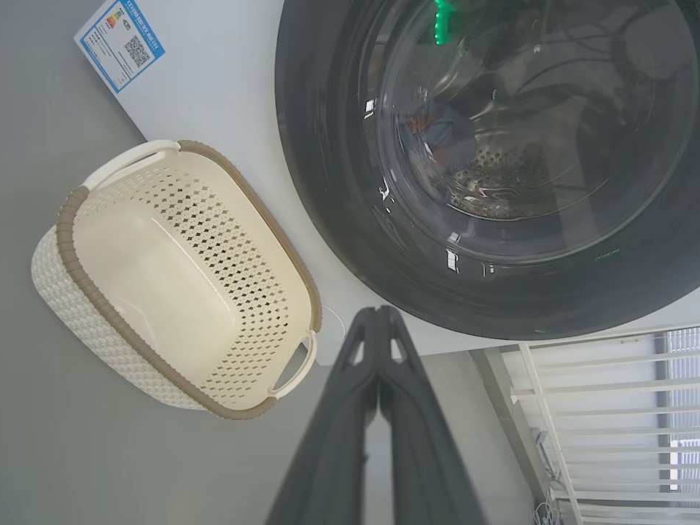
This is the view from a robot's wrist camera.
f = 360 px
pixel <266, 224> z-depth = 45.4cm
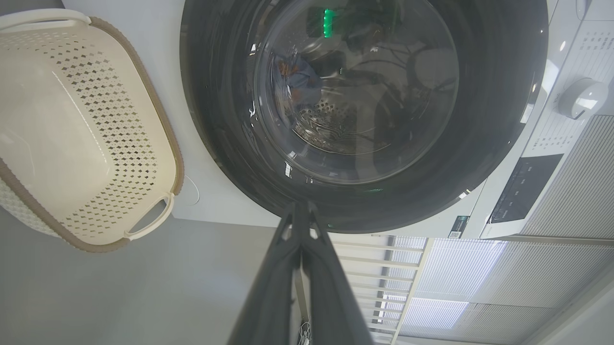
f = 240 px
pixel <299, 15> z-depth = 29.6cm
